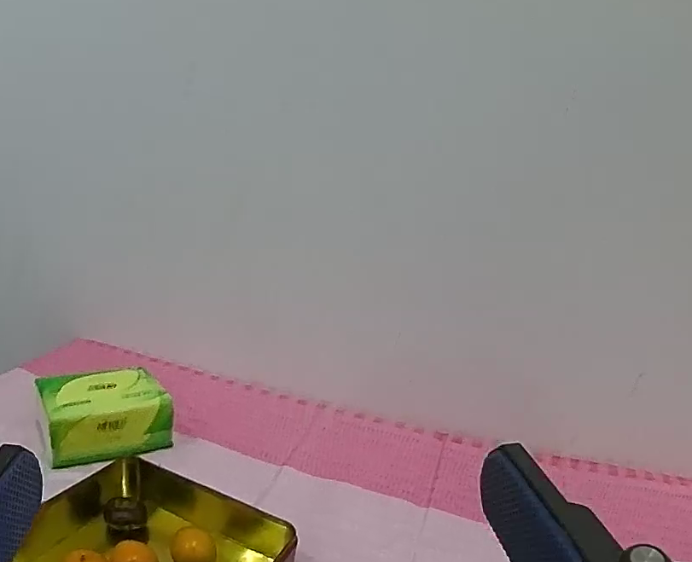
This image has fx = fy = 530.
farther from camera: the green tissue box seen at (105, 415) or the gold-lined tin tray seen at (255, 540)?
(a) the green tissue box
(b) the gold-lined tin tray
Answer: (a)
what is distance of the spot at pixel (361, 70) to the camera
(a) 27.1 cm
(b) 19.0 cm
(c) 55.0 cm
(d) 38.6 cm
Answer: (c)
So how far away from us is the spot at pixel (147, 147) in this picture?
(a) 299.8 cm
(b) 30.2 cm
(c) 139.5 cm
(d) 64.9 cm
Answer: (d)
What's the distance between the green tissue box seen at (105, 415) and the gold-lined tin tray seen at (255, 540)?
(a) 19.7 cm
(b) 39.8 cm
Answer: (a)
